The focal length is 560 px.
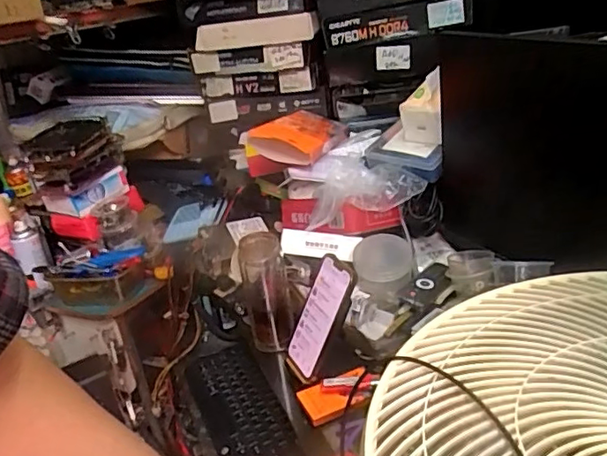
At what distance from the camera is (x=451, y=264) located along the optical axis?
2.721ft

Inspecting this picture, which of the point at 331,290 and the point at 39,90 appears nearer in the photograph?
the point at 331,290

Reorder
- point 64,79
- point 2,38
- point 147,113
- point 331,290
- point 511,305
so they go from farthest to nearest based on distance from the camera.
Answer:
point 64,79 → point 147,113 → point 2,38 → point 331,290 → point 511,305

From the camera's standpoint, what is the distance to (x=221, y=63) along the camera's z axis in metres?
1.177

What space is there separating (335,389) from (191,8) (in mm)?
789

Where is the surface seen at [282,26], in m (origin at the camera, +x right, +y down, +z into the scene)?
(-0.040, -0.384, 1.078)

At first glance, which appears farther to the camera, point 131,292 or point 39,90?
point 39,90

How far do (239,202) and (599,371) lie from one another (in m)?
0.815

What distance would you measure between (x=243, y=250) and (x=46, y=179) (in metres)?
0.523

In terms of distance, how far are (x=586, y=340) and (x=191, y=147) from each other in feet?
3.591

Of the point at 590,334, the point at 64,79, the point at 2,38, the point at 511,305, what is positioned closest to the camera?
the point at 590,334

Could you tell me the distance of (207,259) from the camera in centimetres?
100.7

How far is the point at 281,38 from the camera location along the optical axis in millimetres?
1092

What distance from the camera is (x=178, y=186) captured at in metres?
1.327

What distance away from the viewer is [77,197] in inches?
43.70

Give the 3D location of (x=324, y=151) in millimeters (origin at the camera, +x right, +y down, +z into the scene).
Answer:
(36, -133, 981)

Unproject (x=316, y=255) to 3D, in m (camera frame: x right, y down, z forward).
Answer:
(0.020, 0.044, 0.899)

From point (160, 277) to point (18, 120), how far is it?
596mm

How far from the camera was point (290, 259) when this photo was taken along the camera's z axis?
0.916 metres

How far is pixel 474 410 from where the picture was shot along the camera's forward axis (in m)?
0.380

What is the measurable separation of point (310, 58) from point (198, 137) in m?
0.367

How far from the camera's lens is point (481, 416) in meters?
0.375

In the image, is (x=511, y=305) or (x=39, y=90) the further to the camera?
(x=39, y=90)
